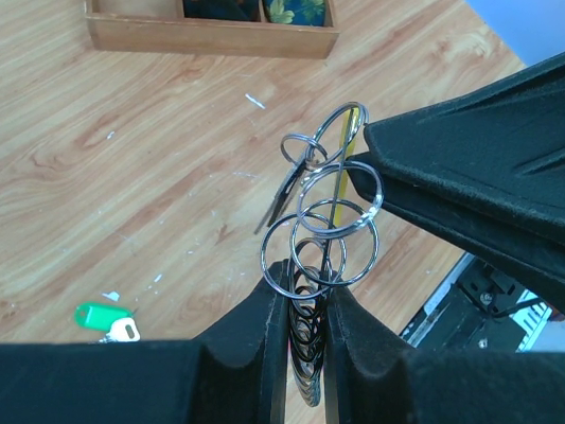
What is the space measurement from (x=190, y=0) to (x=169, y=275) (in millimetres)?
276

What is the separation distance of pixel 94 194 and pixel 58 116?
8.8 centimetres

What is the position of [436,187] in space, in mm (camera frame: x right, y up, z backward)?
(36, 6, -96)

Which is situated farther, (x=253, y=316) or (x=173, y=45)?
(x=173, y=45)

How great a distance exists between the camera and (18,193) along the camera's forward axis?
389 millimetres

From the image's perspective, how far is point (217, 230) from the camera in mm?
420

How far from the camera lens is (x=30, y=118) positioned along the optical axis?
16.20 inches

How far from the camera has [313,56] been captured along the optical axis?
0.505 meters

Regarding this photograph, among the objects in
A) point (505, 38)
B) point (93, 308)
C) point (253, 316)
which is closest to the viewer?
point (253, 316)

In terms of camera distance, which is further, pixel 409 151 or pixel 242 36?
pixel 242 36

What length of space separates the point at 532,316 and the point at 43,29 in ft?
2.068

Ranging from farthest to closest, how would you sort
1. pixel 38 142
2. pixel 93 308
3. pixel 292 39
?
pixel 292 39 > pixel 38 142 > pixel 93 308

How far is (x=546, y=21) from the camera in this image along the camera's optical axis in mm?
591

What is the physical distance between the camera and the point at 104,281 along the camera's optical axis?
383 mm

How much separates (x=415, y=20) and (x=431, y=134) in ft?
1.817

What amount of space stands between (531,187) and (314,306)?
6.1 centimetres

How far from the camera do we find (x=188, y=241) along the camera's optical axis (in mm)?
411

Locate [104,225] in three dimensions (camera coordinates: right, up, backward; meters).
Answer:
(-0.167, -0.013, -0.398)

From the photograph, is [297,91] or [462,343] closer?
[462,343]

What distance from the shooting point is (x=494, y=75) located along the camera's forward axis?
0.577 metres

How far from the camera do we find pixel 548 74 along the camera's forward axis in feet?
0.327

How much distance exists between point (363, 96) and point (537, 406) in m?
0.512

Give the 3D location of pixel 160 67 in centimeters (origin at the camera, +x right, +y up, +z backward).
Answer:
(-13.1, 15.6, -45.9)
